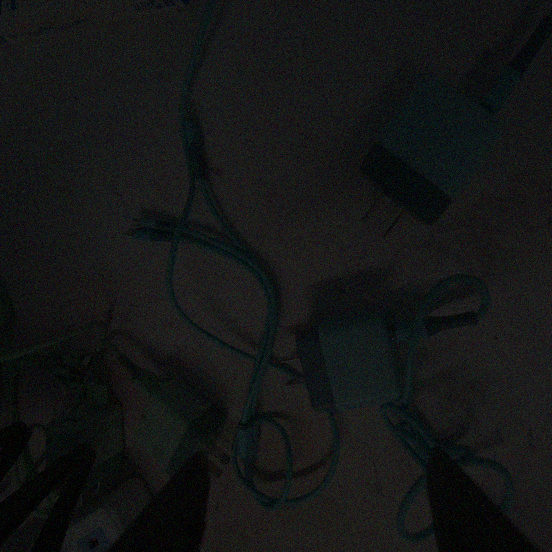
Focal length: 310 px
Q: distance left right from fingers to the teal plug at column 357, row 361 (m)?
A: Right 0.022 metres
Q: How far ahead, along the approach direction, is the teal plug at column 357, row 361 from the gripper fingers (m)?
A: 0.056 metres
